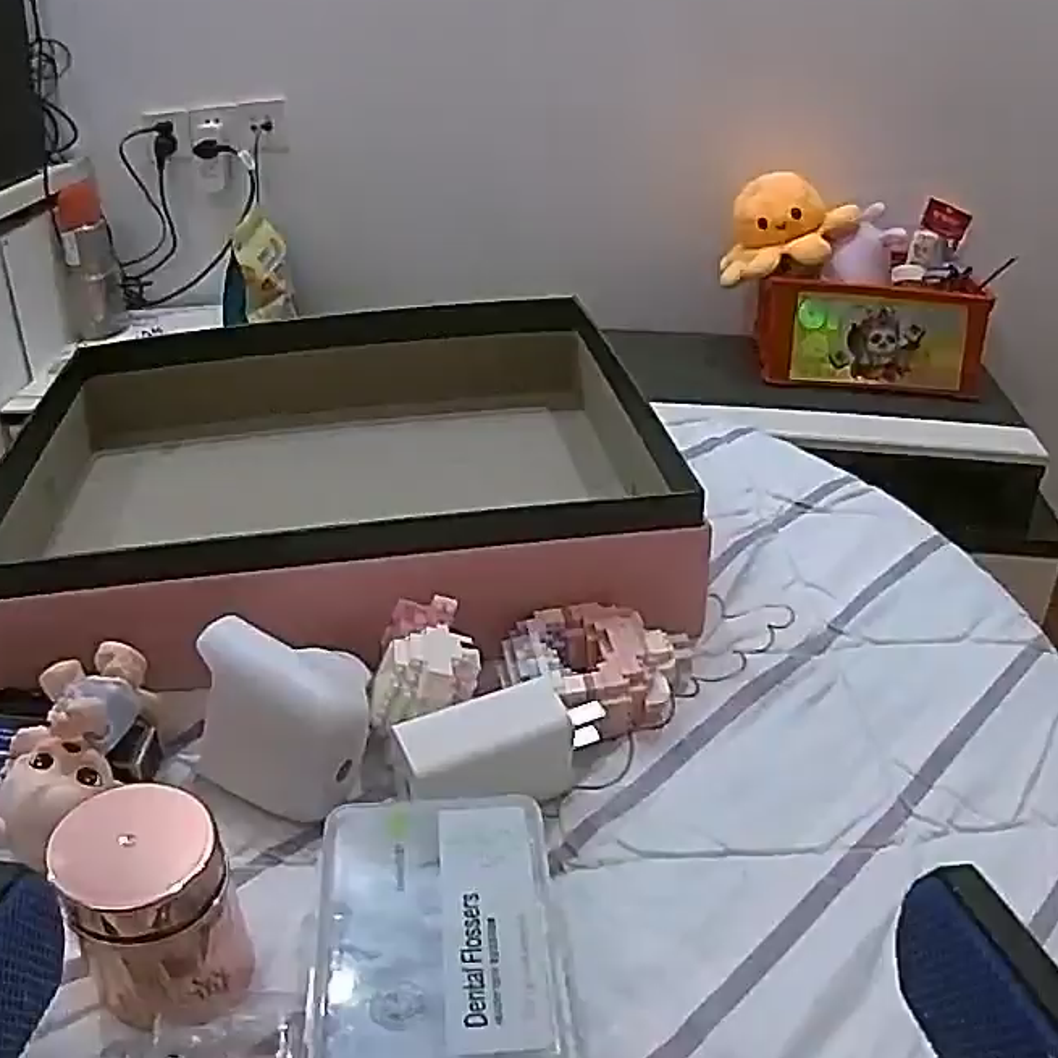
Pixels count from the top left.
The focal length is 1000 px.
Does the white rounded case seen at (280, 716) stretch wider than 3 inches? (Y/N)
N
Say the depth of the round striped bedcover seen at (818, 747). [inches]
12.2 inches
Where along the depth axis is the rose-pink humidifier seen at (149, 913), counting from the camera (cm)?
21.5 centimeters
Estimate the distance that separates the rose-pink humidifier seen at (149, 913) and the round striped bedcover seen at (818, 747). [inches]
8.4 inches
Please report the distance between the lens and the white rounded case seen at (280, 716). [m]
0.287 meters
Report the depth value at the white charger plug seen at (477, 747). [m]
0.278 meters
